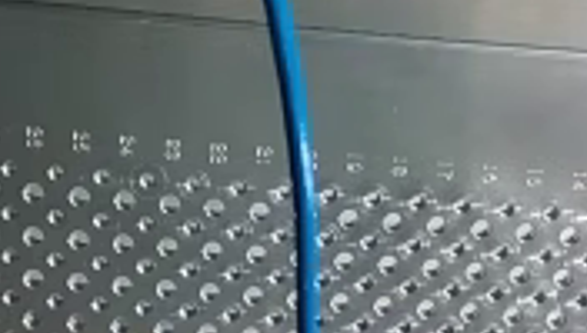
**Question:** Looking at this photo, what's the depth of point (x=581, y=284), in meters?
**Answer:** 0.452 meters.

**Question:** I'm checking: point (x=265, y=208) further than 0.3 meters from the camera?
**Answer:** Yes.

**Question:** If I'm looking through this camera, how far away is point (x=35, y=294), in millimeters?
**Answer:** 457 millimeters.

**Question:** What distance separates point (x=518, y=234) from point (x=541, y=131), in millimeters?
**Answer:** 48 millimeters.

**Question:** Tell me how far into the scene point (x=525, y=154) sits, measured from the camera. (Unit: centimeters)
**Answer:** 44.0 centimeters.

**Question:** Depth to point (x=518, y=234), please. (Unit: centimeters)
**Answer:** 45.0 centimeters.

